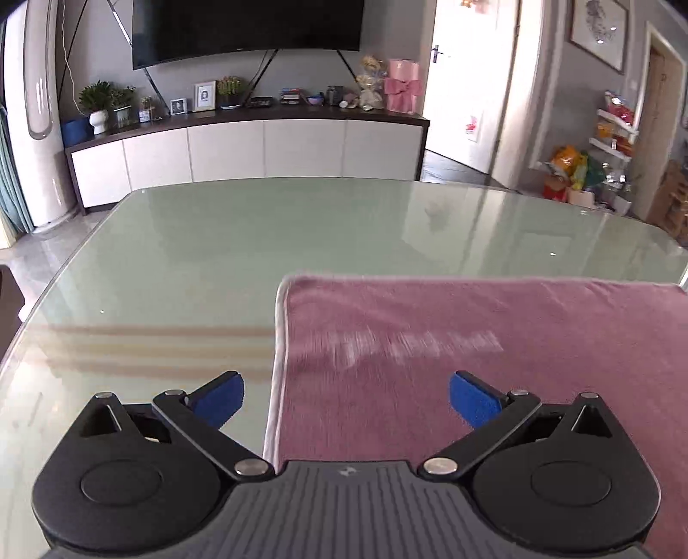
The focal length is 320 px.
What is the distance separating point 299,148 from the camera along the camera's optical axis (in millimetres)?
1408

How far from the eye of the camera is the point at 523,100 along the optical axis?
1.593m

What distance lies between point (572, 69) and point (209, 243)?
2.419 m

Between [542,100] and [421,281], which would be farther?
[542,100]

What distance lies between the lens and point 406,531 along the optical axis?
0.139 feet

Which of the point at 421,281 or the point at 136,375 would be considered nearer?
the point at 136,375

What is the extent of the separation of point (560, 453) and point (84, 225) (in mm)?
2011

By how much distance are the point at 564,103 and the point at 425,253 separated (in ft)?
7.205

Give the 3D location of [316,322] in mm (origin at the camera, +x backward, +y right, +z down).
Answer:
(-254, -22, 23)

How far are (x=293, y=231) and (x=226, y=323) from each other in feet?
0.527

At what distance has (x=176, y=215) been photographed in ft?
1.310

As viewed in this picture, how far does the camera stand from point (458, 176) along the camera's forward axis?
2.110 metres

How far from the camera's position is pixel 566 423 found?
6.8cm

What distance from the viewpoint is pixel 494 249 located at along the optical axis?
14.88 inches

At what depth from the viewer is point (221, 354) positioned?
22.8 centimetres

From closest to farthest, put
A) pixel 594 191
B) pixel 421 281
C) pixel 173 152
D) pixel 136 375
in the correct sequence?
1. pixel 136 375
2. pixel 421 281
3. pixel 173 152
4. pixel 594 191

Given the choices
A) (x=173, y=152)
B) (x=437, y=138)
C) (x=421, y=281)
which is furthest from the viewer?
(x=437, y=138)

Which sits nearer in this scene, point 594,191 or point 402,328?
point 402,328

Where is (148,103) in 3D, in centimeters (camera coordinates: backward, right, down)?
(-131.2, -108.5, -105.3)

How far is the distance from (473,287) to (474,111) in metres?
2.313

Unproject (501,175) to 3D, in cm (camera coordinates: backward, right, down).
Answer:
(-201.1, 112.2, -84.7)

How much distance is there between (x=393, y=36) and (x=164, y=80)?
4.167ft

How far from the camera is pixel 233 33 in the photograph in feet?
3.725
